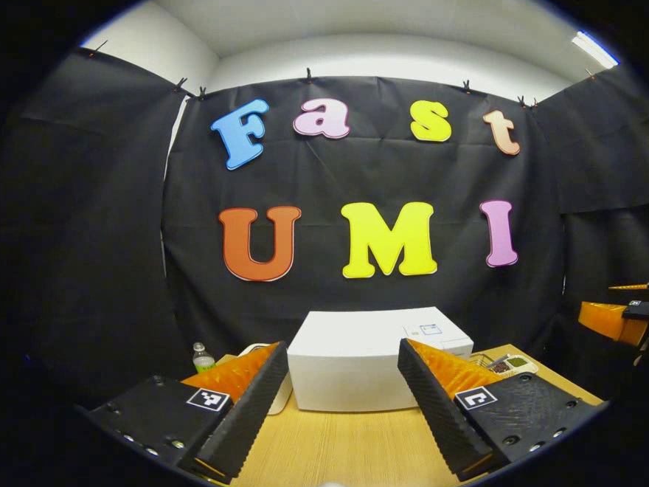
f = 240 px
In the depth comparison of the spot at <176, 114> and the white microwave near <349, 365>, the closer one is the white microwave near <349, 365>.
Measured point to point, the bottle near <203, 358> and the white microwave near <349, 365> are 35.6 cm apart.
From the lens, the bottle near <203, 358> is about 46.0 cm away.
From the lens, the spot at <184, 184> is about 75.8 cm away.
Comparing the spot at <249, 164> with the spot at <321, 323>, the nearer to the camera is the spot at <321, 323>.
